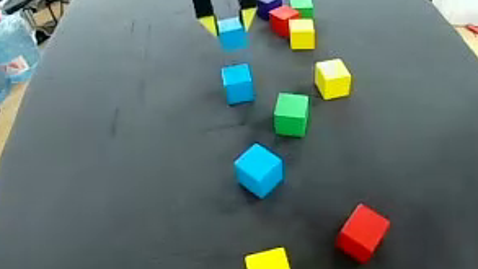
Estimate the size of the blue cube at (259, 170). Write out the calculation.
Real size ≈ 4.0 cm
Opposite edges: (242, 153), (274, 185)
Size in the image = √((274 − 242)² + (185 − 153)²) = 45 px
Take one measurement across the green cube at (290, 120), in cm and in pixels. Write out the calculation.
Real size ≈ 4.2 cm
Opposite edges: (289, 136), (292, 93)
Size in the image = √((292 − 289)² + (136 − 93)²) = 43 px
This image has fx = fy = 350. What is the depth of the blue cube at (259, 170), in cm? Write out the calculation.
Depth = focal length × real size / size in the image = 350 × 4.0 / 45 = 31.1 cm
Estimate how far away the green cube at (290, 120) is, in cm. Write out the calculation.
Depth = focal length × real size / size in the image = 350 × 4.2 / 43 = 34.2 cm
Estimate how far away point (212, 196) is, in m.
0.320
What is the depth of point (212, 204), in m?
0.315
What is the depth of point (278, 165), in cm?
29.5
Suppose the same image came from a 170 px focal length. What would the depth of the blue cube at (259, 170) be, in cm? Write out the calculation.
Depth = focal length × real size / size in the image = 170 × 4.0 / 45 = 15.1 cm
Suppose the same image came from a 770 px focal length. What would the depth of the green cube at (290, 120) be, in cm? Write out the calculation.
Depth = focal length × real size / size in the image = 770 × 4.2 / 43 = 75.2 cm
